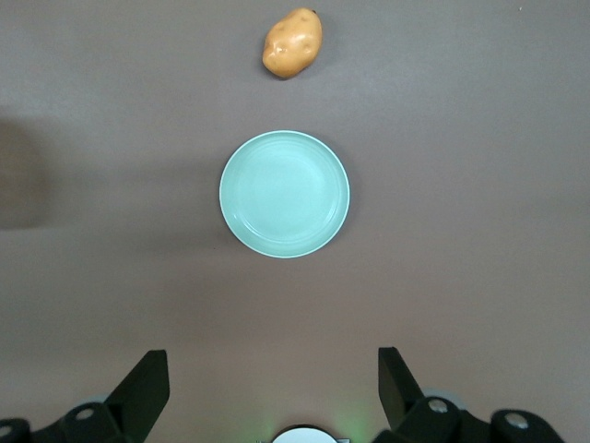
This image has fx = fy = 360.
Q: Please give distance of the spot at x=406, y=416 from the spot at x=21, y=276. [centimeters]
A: 71.8 centimeters
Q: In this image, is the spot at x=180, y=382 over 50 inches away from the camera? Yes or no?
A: no
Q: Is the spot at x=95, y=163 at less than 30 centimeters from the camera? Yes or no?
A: no
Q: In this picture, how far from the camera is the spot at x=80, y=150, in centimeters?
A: 54.5 centimeters
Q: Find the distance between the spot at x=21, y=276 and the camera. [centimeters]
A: 60.3 centimeters
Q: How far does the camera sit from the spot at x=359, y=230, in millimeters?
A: 581 millimeters
